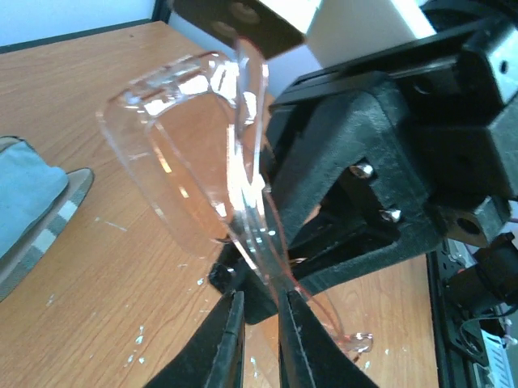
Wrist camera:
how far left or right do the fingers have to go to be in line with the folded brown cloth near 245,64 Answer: I can't find the folded brown cloth in this picture.
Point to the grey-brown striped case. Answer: 61,214
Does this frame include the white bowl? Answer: no
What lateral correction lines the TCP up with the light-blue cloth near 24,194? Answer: left by 21.8 centimeters
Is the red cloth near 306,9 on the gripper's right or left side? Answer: I can't answer that: there isn't a red cloth in the photo.
